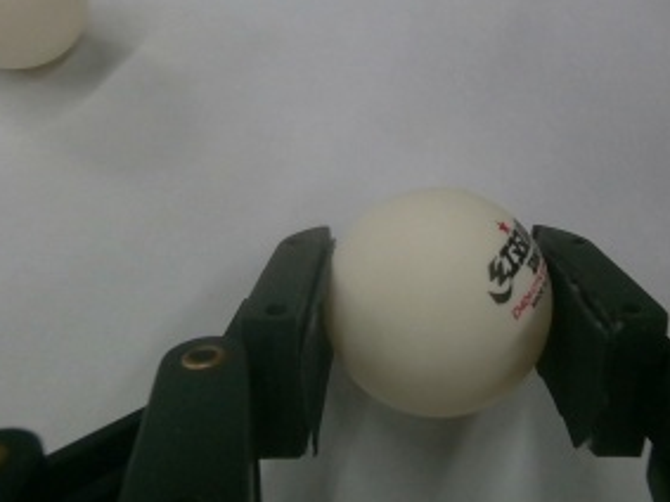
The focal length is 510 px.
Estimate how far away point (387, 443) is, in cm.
10.0
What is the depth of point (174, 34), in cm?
15.4
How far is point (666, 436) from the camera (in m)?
0.06
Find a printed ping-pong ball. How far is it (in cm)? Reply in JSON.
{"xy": [439, 306], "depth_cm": 6.3}
